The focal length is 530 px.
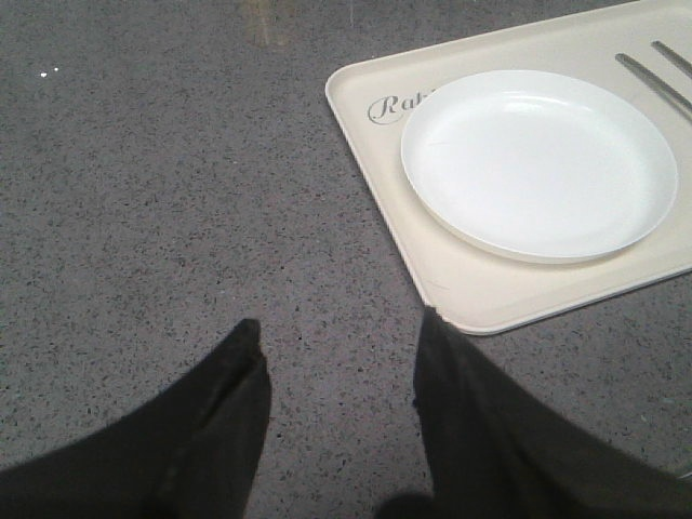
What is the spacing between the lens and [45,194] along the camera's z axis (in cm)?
39.2

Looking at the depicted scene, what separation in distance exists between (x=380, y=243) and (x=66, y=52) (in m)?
0.37

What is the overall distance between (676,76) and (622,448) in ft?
1.08

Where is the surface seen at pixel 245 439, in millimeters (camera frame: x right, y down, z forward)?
(-19, 38, 99)

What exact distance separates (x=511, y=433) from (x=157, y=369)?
268 mm

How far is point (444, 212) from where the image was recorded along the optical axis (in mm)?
363

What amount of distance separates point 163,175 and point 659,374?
1.139ft

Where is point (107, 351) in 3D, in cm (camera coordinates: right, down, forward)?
(-14.0, 6.8, 31.2)

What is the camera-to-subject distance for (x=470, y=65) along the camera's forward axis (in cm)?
46.7

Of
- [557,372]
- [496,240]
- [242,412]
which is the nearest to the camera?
[242,412]

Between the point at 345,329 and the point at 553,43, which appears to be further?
the point at 553,43

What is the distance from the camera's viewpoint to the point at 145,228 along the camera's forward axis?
368 millimetres

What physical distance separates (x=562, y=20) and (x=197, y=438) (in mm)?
520

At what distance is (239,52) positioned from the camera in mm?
497

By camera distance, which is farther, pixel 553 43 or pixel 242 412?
pixel 553 43

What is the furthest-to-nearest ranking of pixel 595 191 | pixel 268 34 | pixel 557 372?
pixel 268 34, pixel 595 191, pixel 557 372

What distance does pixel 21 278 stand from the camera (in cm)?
34.7

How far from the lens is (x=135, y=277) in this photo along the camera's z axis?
344 mm

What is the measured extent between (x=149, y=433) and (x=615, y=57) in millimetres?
506

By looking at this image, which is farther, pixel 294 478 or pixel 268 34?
pixel 268 34

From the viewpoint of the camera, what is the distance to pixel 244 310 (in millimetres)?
325

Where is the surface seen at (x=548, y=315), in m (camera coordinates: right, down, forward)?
(0.118, 0.047, 0.312)

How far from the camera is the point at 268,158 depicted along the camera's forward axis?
0.41 metres
